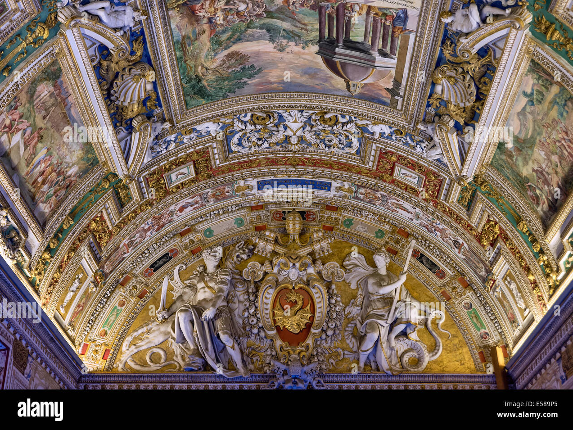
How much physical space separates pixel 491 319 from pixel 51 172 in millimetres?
9773

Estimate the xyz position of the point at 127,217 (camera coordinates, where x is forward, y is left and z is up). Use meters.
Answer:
(14.83, 3.46, -0.06)

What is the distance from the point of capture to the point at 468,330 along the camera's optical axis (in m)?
15.5

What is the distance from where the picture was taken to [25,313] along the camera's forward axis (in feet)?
40.1

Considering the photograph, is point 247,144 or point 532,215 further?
point 247,144

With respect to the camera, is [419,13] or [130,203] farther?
[130,203]

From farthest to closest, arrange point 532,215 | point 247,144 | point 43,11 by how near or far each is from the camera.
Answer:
point 247,144 > point 532,215 > point 43,11

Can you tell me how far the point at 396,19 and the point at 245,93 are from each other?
11.5 ft

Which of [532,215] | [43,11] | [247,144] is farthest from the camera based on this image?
[247,144]

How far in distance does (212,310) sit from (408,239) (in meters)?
4.88

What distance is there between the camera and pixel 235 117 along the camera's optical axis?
556 inches

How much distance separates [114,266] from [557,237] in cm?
940

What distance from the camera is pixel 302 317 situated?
15687mm

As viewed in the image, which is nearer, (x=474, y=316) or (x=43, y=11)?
(x=43, y=11)

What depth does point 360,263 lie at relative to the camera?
16138mm

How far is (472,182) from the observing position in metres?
13.8

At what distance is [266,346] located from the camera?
1546 cm

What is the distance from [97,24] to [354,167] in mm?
6567

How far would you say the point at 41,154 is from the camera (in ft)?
39.6

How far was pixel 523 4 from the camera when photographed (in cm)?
1045

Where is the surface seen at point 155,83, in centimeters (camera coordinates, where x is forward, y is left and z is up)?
(1276, 245, 246)

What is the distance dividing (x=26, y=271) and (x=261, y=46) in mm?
5965

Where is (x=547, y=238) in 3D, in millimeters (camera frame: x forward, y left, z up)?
(12359, -4725, -432)
